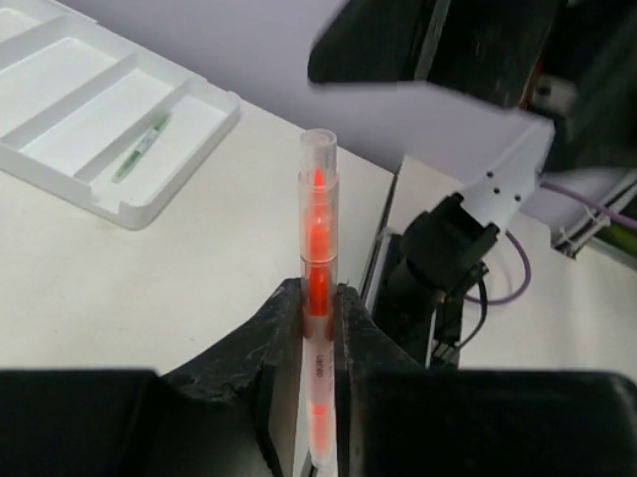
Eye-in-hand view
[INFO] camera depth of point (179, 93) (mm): 668
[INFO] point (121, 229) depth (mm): 505
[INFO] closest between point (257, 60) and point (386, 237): point (386, 237)
